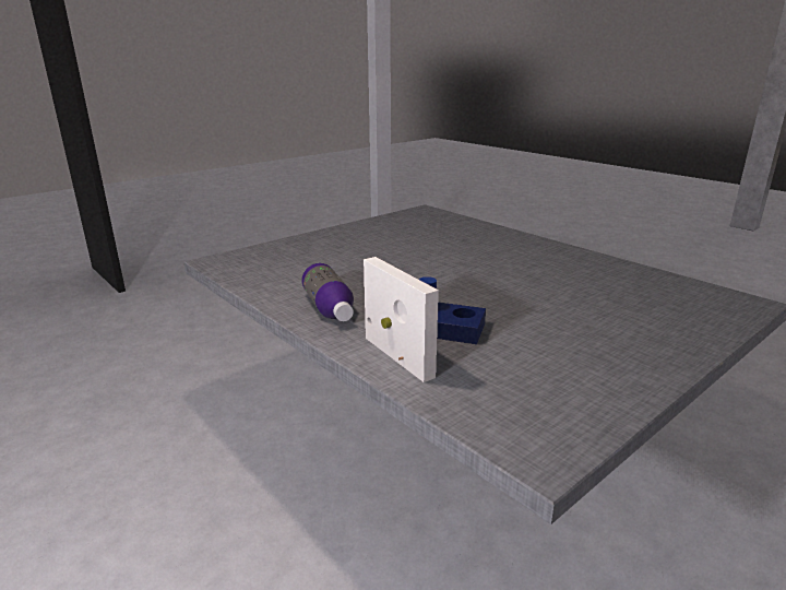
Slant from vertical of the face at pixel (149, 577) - 90°
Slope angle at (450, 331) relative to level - 90°
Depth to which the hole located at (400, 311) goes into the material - 7 mm
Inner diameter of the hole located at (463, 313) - 39 mm
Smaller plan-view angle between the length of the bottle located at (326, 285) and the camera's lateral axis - 68°
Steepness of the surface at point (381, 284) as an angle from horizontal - 90°
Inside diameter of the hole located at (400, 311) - 35 mm
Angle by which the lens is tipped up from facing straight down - 66°
